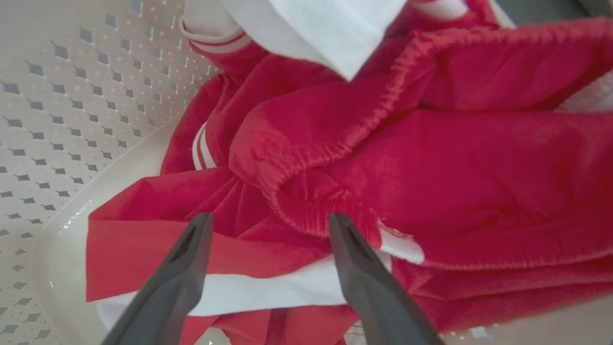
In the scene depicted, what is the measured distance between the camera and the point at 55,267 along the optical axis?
8.10 inches

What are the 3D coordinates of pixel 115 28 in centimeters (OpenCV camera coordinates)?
(-8.9, -6.8, 12.8)

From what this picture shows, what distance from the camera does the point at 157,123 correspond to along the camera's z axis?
211 mm

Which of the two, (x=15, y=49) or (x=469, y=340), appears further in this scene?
(x=469, y=340)

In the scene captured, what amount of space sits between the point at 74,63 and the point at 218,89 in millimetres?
85

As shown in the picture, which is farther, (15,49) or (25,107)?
(25,107)

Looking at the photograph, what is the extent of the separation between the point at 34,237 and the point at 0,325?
6.3 centimetres

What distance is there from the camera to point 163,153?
0.765ft

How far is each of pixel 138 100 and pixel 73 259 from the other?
147 mm

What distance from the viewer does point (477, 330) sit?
0.14 meters

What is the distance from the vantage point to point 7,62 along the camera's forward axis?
104 mm

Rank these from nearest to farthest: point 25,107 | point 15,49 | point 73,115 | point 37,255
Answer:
point 15,49
point 25,107
point 73,115
point 37,255

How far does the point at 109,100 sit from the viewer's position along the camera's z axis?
0.16 meters

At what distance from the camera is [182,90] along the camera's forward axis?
199 mm

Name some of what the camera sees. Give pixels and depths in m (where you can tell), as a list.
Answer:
- clothing (432,170)
- basket (69,255): 0.213 m

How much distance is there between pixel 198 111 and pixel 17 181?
0.381ft

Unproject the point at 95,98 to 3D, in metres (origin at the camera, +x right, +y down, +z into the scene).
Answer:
(-0.118, -0.042, 0.153)

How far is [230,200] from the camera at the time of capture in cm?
15.0
